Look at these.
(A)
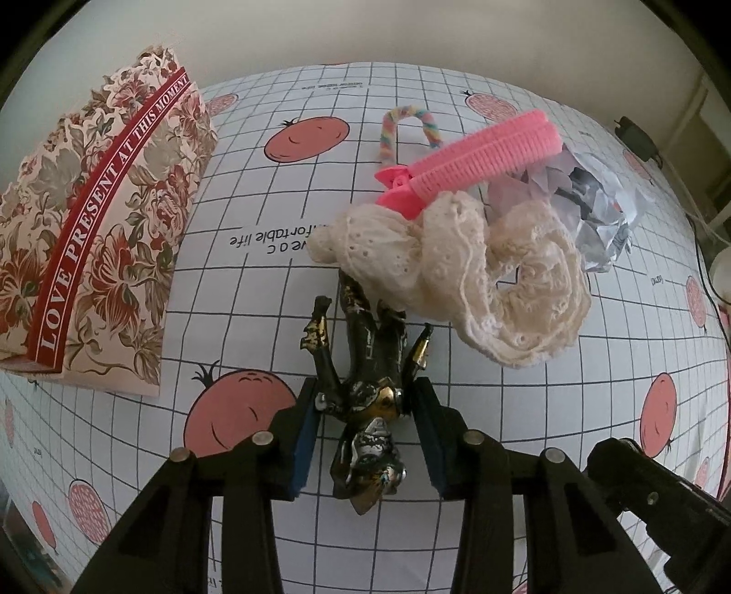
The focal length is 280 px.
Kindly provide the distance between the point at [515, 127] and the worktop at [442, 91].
8 inches
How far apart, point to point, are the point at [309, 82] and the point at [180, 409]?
13 inches
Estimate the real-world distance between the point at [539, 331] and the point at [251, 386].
5 inches
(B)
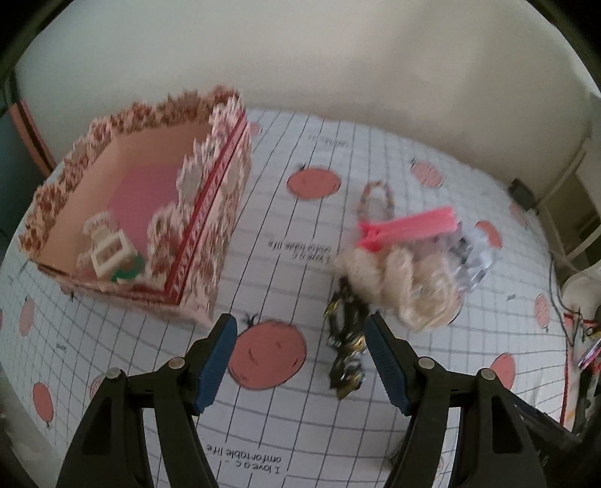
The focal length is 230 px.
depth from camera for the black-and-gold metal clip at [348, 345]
7 inches
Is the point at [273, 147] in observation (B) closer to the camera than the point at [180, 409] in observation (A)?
nope
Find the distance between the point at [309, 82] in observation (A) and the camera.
9 inches
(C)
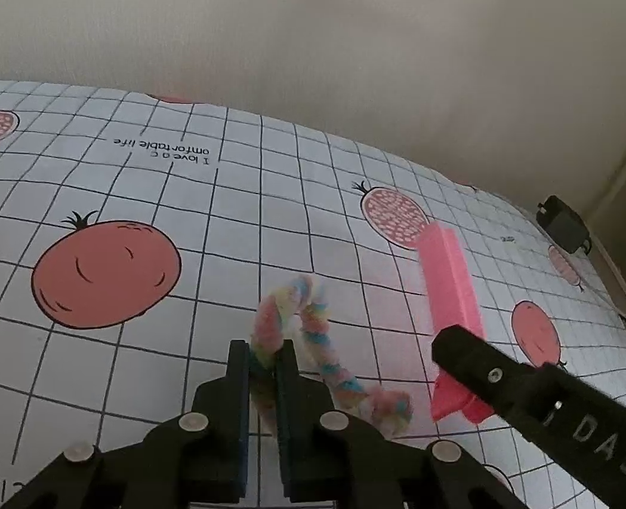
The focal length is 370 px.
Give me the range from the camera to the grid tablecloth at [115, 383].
5 inches
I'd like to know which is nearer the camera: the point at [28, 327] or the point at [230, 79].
the point at [28, 327]
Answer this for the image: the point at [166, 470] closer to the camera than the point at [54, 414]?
yep
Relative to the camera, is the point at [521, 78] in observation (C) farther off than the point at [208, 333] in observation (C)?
yep
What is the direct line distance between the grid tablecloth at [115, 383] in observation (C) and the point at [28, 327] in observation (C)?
2 inches
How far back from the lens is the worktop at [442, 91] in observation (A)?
9 inches
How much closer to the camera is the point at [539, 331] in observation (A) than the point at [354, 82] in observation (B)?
10 inches
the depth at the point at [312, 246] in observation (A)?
4 inches
